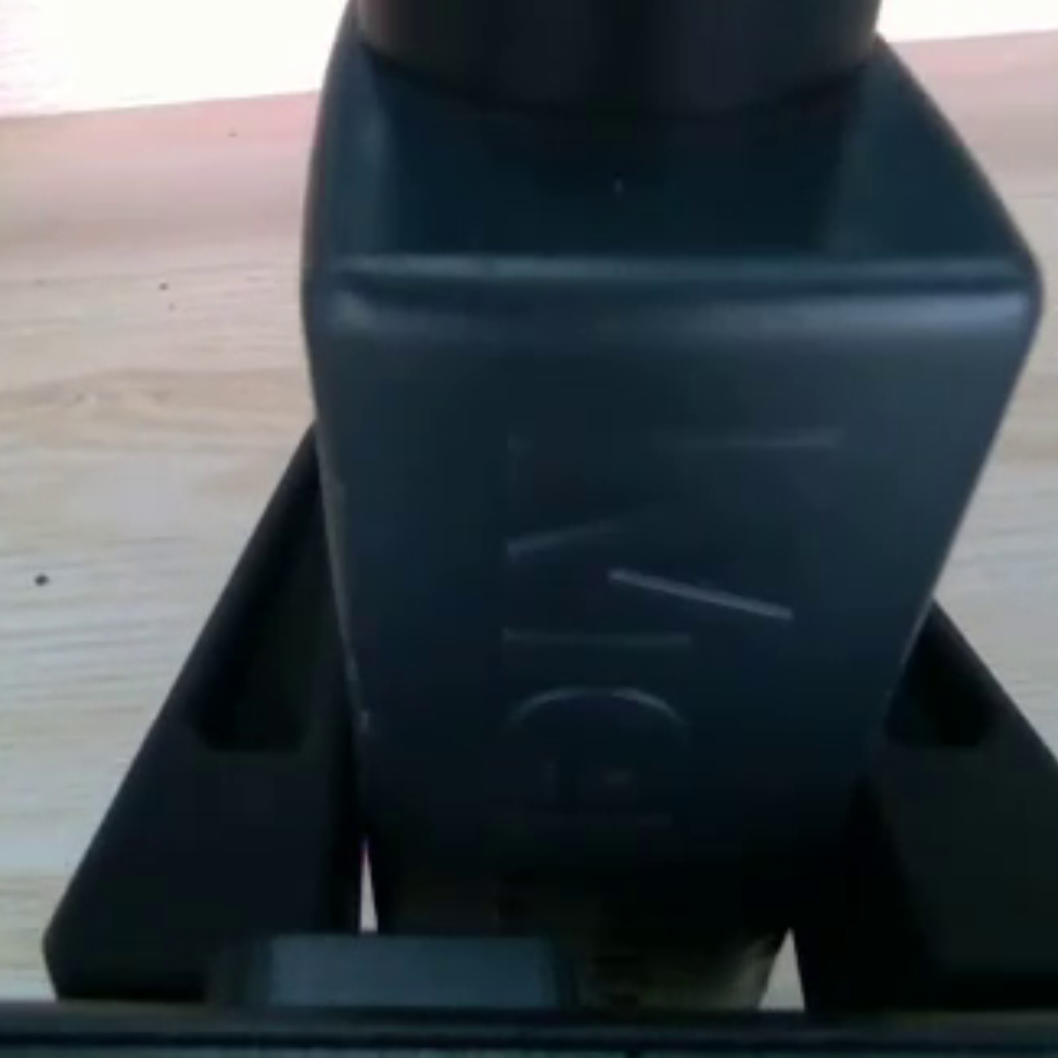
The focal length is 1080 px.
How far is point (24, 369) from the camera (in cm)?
29.4
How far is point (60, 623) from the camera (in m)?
0.215
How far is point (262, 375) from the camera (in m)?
0.282
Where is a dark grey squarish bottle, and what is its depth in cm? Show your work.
Position in the image: (672, 278)
Edge pixels: (314, 380), (1014, 380)
Size in pixels = 1014 - 314 = 700 px
True size: about 3.4 cm
Distance from the camera = focal length * true size / size in pixels = 1080 * 3.4 / 700 = 5.2 cm
